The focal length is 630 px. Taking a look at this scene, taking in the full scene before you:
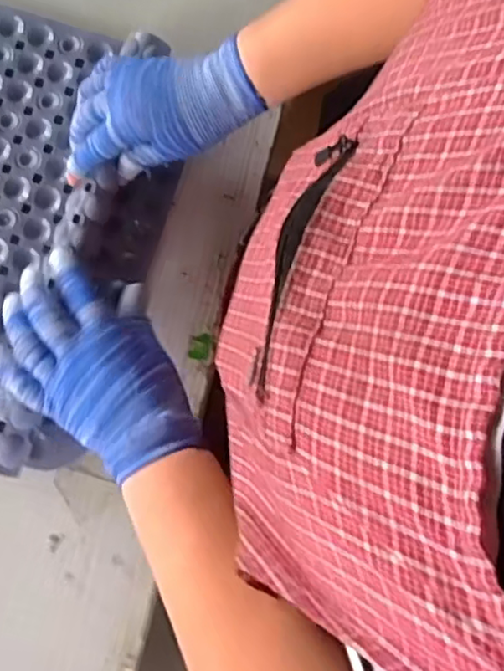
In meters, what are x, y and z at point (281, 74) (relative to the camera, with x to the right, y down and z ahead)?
(0.021, -0.179, 0.417)

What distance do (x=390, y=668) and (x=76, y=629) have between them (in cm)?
36.4

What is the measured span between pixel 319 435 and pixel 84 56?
40.7cm

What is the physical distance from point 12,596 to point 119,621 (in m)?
0.085

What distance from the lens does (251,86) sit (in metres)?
0.429

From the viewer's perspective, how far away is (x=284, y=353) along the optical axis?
0.907 feet

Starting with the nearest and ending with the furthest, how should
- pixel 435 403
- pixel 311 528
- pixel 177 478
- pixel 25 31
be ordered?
pixel 435 403, pixel 311 528, pixel 177 478, pixel 25 31

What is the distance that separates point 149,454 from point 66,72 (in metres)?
0.324

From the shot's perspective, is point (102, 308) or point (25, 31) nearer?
point (102, 308)

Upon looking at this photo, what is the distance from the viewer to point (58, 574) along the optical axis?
1.725ft

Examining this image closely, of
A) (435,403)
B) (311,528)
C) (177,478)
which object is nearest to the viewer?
(435,403)

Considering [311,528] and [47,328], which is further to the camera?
[47,328]

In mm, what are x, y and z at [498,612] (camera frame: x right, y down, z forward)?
(61, 69, 202)

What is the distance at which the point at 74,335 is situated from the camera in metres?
0.428

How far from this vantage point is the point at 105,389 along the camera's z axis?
0.425 m

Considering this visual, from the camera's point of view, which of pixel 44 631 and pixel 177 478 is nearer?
pixel 177 478

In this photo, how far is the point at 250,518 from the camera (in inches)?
13.60

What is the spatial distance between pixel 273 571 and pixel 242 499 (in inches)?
2.49

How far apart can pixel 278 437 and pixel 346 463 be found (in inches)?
1.41

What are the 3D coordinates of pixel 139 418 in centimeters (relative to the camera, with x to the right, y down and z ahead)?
(-7.7, 5.3, 42.8)

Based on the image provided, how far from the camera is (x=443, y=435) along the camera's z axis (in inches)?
8.63

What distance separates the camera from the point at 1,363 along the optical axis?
442 mm

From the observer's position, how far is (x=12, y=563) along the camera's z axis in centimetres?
51.9
